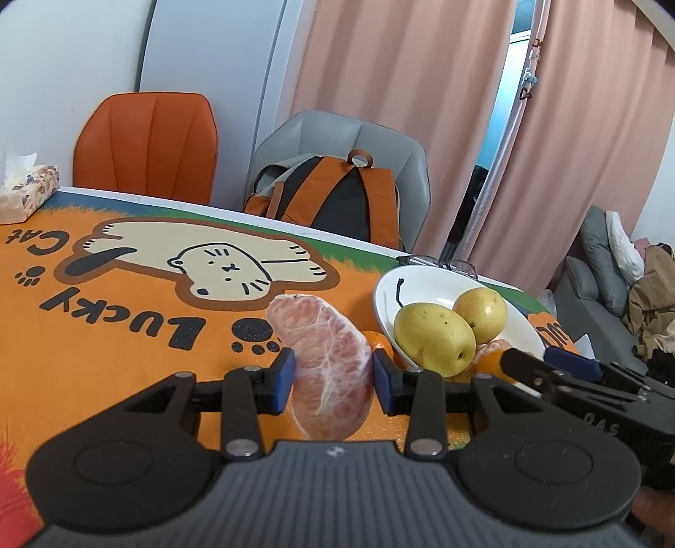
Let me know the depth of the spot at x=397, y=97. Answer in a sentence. From where the picture was taken, the spot at x=397, y=97 is about 49 inches away.
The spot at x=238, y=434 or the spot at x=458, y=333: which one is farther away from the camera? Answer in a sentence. Of the spot at x=238, y=434 and the spot at x=458, y=333, the one with the larger depth is the spot at x=458, y=333.
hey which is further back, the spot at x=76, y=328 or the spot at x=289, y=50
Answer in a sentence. Between the spot at x=76, y=328 and the spot at x=289, y=50, the greater distance from the camera belongs to the spot at x=289, y=50.
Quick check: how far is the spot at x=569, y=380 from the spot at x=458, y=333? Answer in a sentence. In the real scene, the spot at x=569, y=380 and the spot at x=458, y=333 are separated by 4 inches, point to point.
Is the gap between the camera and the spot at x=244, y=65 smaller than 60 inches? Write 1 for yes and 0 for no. 1
